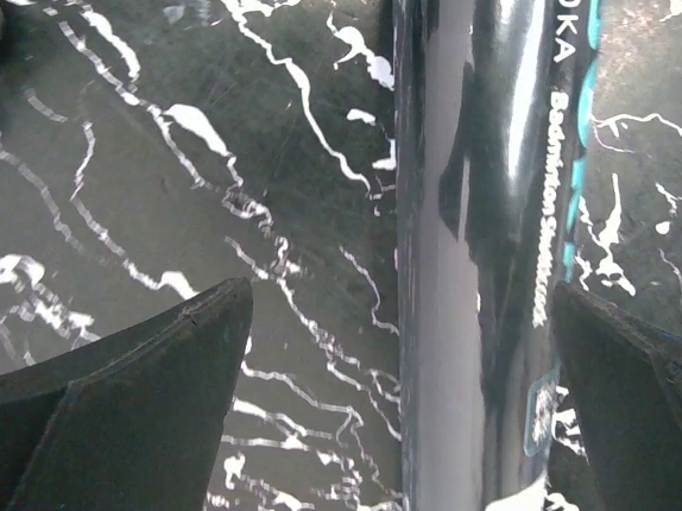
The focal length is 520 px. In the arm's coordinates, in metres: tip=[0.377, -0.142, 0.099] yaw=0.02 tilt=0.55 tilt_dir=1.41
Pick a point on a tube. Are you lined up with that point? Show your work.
Tube: at (496, 11)
Spot straight below the gripper: (383, 210)
Offset right in the picture ≈ 0.028 m
Offset up in the picture ≈ 0.076 m
Picture right, in the arm's axes = (cos(yaw), sin(yaw)) = (cos(0.02), sin(0.02)) = (1.000, 0.020)
Picture up, in the arm's axes = (-sin(yaw), cos(yaw)) = (-0.020, 1.000)
Move = offset right × picture right + offset up × picture up = 0.028 × (1.000, 0.020) + 0.076 × (-0.020, 1.000) = (0.026, 0.077) m
Goal = tip + move = (0.377, -0.142) + (0.026, 0.077) = (0.403, -0.065) m
Distance to move = √(0.026² + 0.077²) = 0.081 m
Lined up (within 0.02 m)? 0.081 ≥ 0.02, so no
